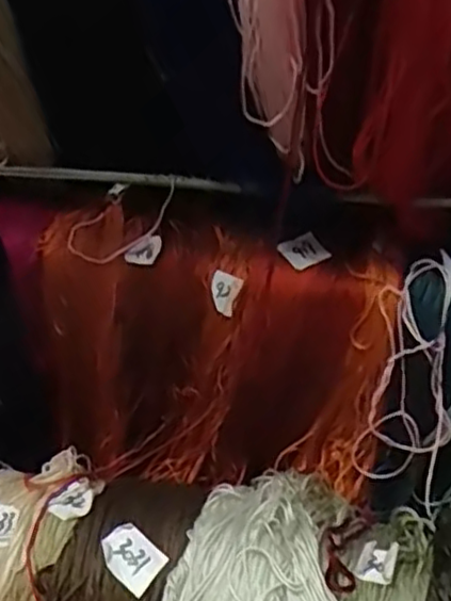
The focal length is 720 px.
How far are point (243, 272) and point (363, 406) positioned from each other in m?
0.104

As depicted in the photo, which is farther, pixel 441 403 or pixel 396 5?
pixel 441 403

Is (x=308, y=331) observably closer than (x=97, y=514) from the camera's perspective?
No

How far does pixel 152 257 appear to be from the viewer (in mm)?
421

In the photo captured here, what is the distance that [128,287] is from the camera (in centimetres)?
42.5

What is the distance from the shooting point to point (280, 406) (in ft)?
1.417

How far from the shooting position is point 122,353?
441 millimetres

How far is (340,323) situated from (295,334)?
0.086ft

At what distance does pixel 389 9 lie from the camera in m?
0.303

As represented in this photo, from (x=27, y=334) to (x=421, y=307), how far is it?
25.6cm

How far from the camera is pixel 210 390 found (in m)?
0.429

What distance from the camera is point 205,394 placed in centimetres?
43.0

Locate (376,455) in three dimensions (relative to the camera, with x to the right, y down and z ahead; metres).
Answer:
(0.090, 0.092, 0.422)

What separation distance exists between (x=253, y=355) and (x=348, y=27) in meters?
0.185

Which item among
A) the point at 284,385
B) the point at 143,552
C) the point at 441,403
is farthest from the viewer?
the point at 284,385

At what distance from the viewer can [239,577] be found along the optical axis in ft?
0.937

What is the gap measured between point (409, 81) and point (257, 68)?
68mm

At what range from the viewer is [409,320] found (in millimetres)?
382

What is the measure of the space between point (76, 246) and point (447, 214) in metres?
0.213

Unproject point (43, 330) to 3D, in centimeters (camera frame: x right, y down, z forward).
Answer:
(-11.9, 2.0, 46.7)

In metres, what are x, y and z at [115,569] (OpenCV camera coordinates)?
(-0.046, 0.113, 0.294)

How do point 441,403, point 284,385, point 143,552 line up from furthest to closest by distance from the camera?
1. point 284,385
2. point 441,403
3. point 143,552

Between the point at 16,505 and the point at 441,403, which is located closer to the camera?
the point at 16,505
